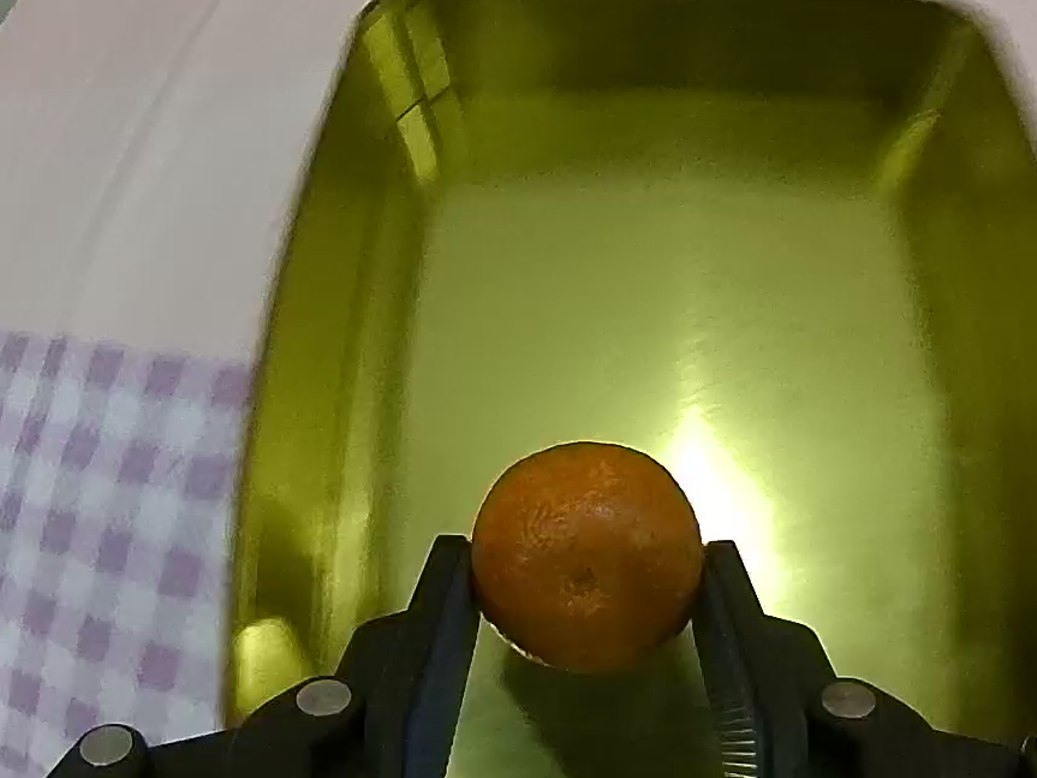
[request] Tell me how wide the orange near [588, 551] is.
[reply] ~3.4 cm
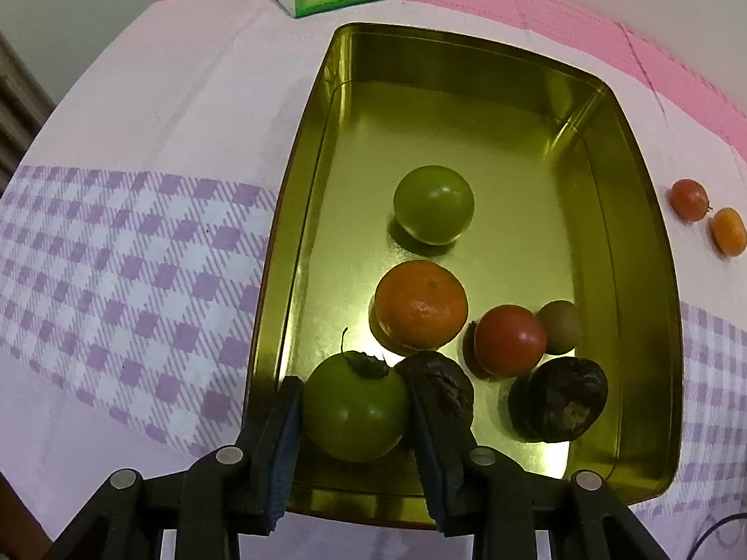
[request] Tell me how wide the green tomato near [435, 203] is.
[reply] ~3.5 cm
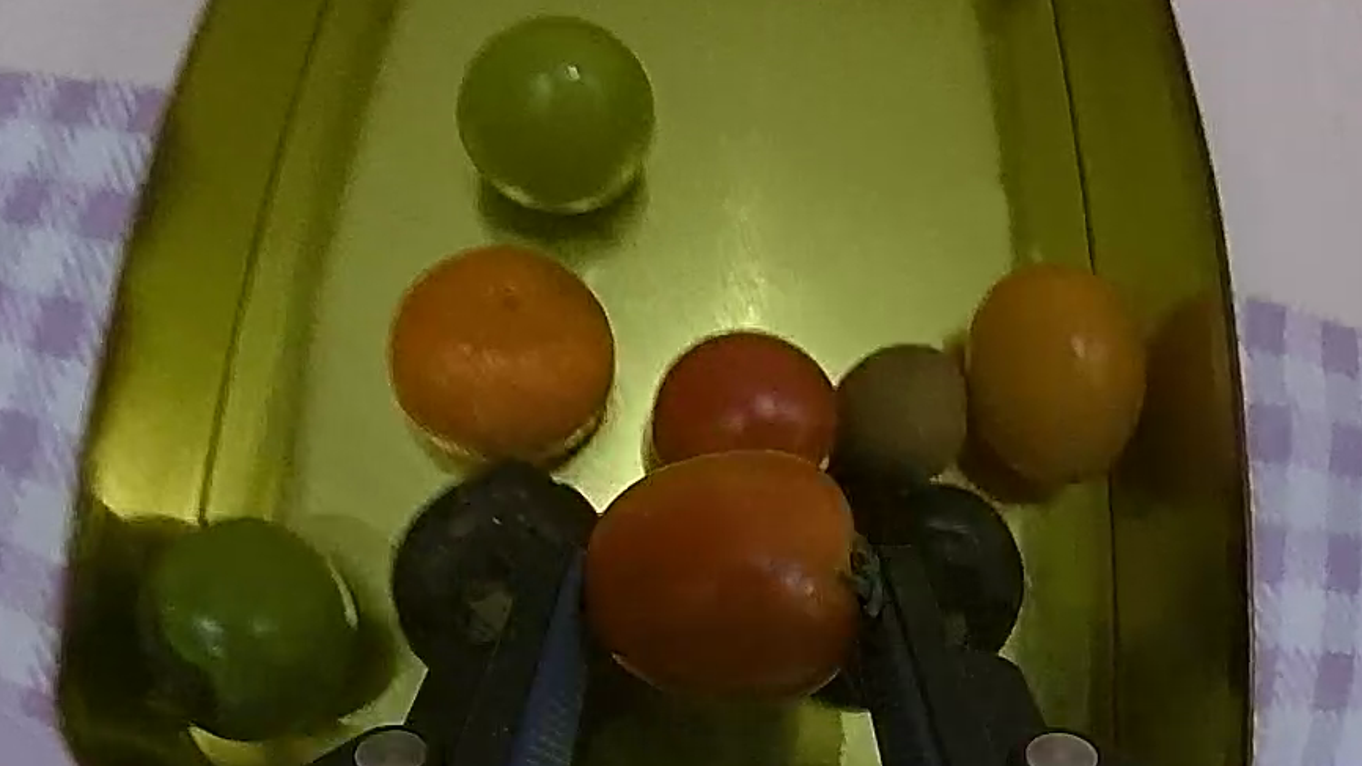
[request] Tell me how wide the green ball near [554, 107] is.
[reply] ~3.6 cm
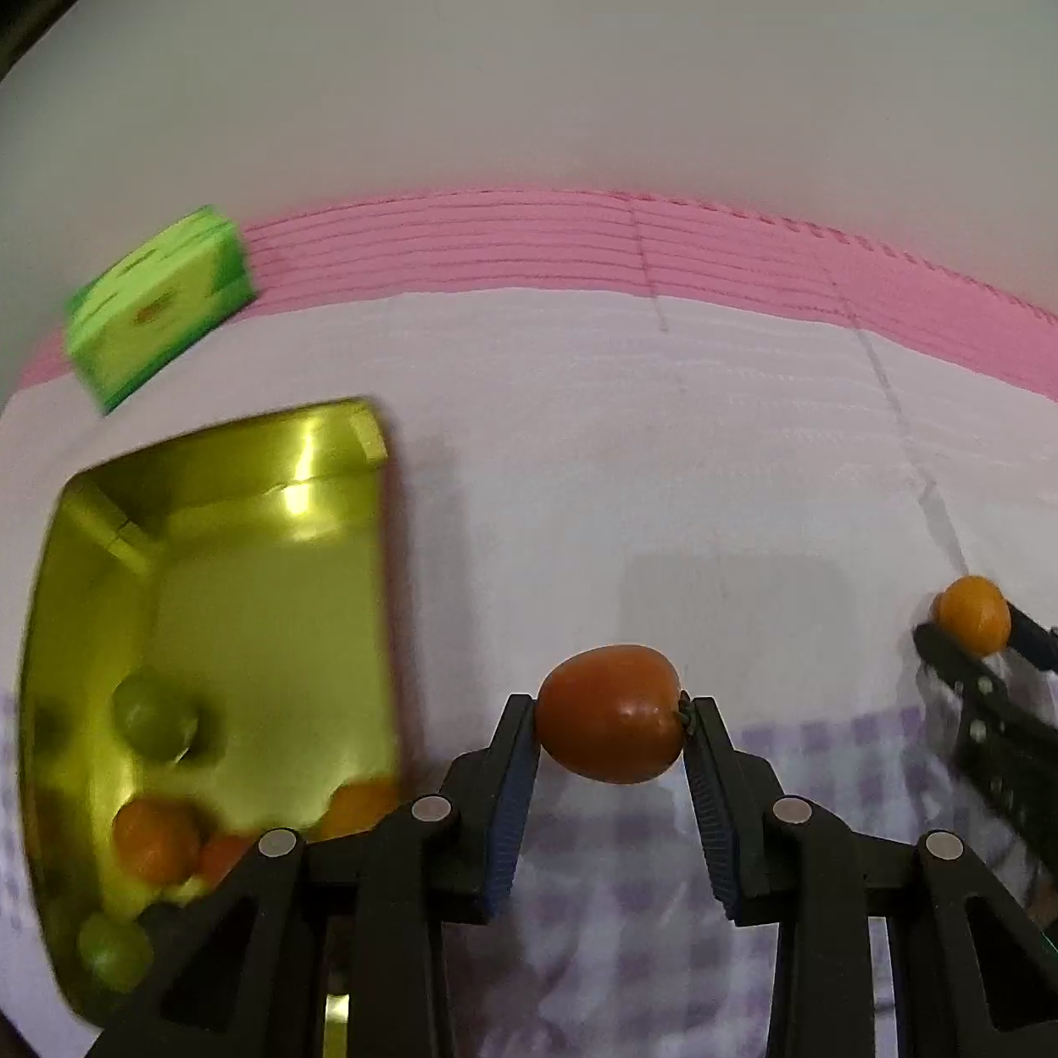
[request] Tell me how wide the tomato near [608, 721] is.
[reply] ~3.1 cm
